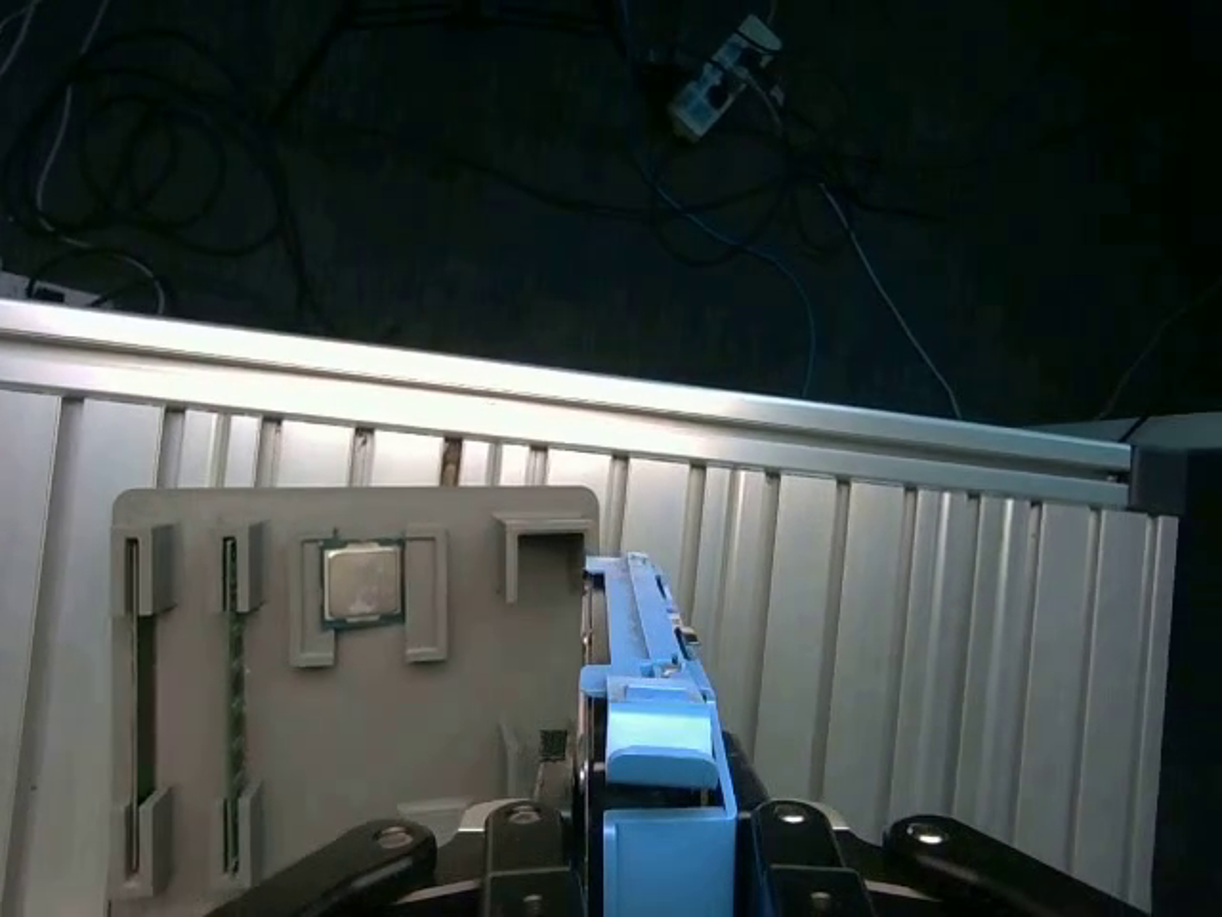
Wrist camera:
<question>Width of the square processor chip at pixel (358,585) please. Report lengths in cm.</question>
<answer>3.2 cm</answer>
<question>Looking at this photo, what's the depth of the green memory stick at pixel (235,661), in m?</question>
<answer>0.319 m</answer>
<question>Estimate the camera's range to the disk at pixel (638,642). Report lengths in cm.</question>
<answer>15.9 cm</answer>
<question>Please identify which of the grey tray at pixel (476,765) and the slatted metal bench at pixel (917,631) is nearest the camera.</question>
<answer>the grey tray</answer>
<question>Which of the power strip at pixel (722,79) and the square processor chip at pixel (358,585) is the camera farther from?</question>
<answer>the power strip</answer>
